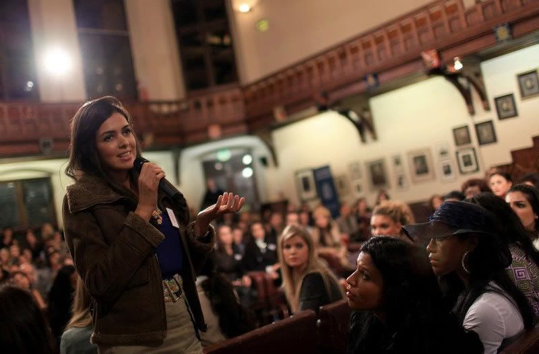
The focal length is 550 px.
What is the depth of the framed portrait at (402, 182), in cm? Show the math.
Endpoints: (402, 173), (402, 189)
Physical size ≈ 32.0 cm
Size in the image = 189 - 173 = 16 px
Distance = focal length · physical size / size in the image = 550 · 32.0 / 16 = 1100.0 cm
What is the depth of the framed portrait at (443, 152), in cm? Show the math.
Endpoints: (443, 142), (443, 159)
Physical size ≈ 32.2 cm
Size in the image = 159 - 142 = 17 px
Distance = focal length · physical size / size in the image = 550 · 32.2 / 17 = 1041.8 cm
